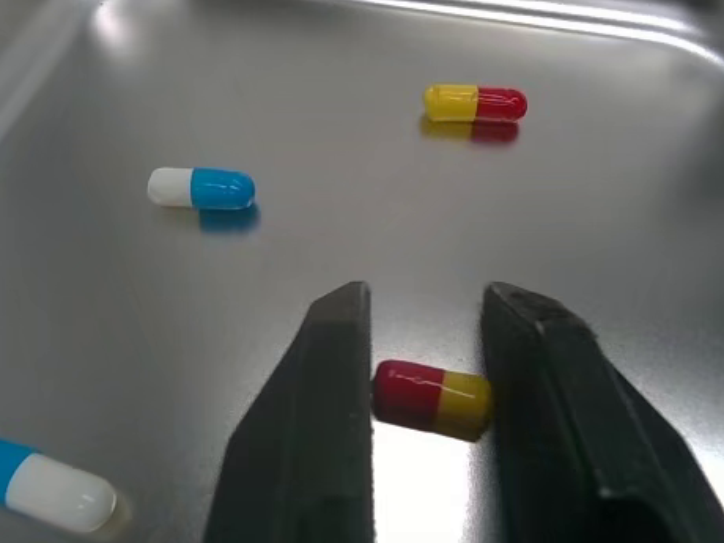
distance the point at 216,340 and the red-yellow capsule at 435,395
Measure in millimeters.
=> Looks like 37 mm.
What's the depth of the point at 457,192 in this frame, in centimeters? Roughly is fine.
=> The camera is 12 cm from the point at 457,192.
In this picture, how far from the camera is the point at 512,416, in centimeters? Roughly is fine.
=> It's about 8 cm away.
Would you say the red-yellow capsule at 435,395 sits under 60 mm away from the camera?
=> No.
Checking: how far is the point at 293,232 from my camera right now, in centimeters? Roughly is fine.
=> Somewhere near 12 cm.
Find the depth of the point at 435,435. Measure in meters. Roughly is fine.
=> It's roughly 0.09 m from the lens.
